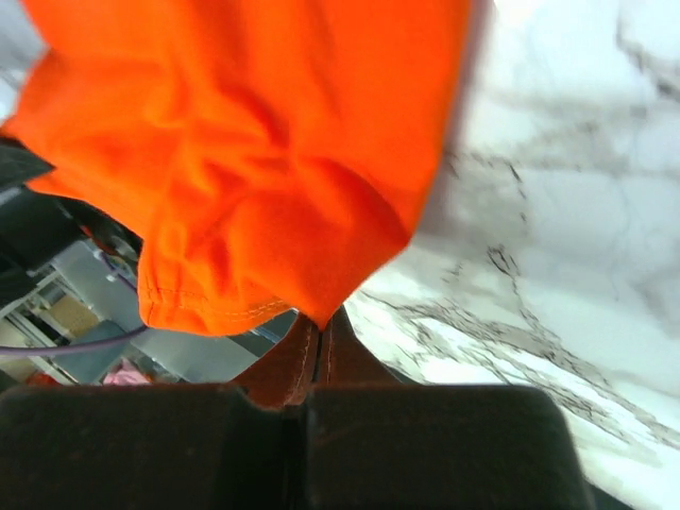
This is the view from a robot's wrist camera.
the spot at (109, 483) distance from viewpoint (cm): 2.9
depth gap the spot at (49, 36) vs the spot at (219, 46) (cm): 6.0
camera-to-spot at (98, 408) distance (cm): 3.3
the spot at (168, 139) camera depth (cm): 16.7
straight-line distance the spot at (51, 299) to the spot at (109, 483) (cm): 300.5
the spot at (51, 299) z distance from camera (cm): 247.4
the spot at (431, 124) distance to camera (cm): 11.3
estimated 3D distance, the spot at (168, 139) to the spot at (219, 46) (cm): 5.5
